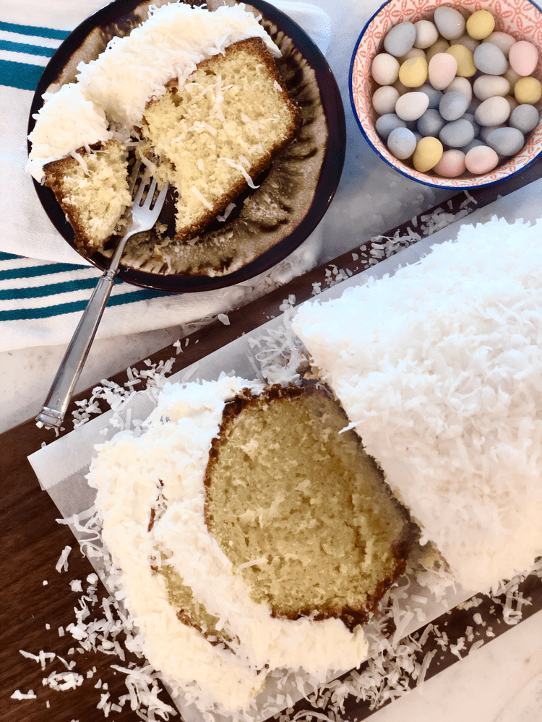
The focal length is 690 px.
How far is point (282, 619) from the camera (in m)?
0.353
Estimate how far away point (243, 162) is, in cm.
37.0
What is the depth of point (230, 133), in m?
0.367
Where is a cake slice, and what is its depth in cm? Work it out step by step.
Location: (303, 506)
Endpoints: (246, 393), (363, 621)
Span in the image = √((363 - 246)² + (621 - 393)²) = 256 px
Physical span ≈ 13.2 cm
Depth = focal length × physical span / span in the image = 690 × 13.2 / 256 = 35.6 cm
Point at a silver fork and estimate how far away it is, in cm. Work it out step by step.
Location: (99, 303)
Endpoints: (47, 427), (153, 180)
Span in the image = √((153 - 47)² + (427 - 180)²) = 269 px
Physical span ≈ 15.0 cm
Depth = focal length × physical span / span in the image = 690 × 15.0 / 269 = 38.5 cm
